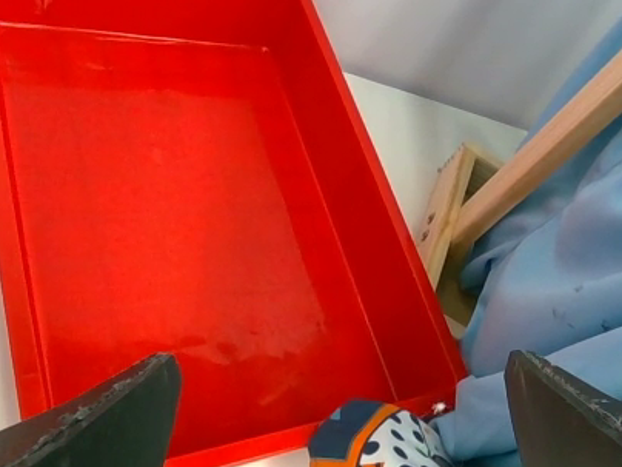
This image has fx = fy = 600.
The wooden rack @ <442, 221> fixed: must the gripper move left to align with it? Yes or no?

No.

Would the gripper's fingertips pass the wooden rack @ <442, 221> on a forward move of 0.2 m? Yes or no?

No.

